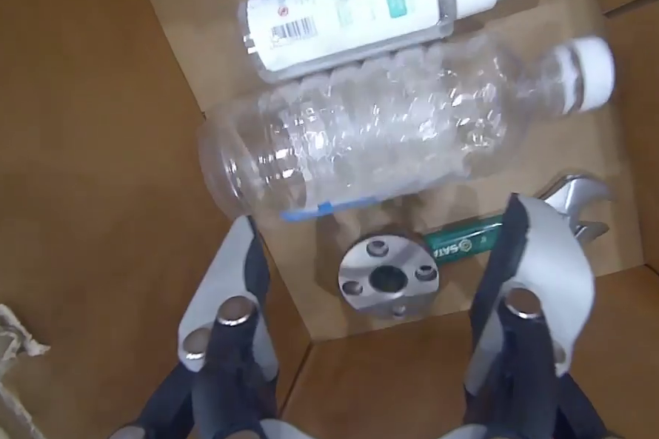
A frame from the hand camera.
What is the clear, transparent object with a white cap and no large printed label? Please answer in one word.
Bottle
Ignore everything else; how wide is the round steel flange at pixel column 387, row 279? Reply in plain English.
It measures about 2.2 inches.
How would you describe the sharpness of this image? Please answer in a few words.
Somewhat soft, with slight blur.
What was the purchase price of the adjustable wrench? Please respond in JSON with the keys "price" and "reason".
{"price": null, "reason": "The purchase price cannot be determined from the photo."}
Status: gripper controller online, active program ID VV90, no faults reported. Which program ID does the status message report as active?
The active program ID is VV90.
